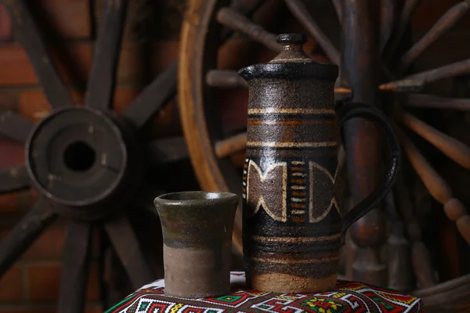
direct distance the pitcher handle located at x=392, y=165–the small ceramic cup located at x=197, y=242	0.24 m
the ceramic pitcher depth	1.01 m
depth order the surface at x=71, y=121 vs the pitcher handle - farther	The surface at x=71, y=121
